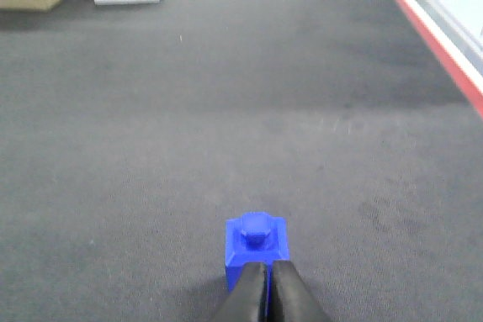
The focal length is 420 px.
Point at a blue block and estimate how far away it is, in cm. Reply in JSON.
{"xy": [257, 239], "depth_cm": 29.7}
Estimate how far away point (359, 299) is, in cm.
35.5
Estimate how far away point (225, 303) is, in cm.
9.7
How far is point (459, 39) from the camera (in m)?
0.754
